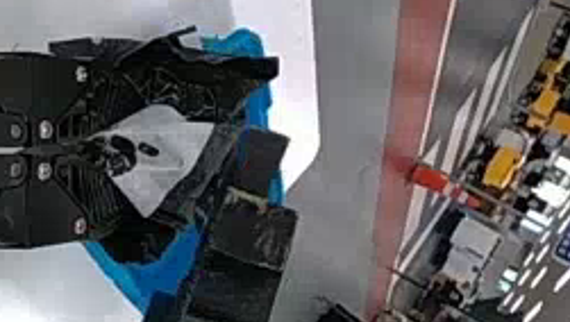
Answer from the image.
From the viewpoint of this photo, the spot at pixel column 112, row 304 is 2.0 feet away.
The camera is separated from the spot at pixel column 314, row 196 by 10.6 feet.
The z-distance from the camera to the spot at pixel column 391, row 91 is 11.5 feet.
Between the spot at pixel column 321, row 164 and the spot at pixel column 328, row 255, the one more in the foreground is the spot at pixel column 321, row 164.
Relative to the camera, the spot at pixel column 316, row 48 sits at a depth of 7.8 feet.
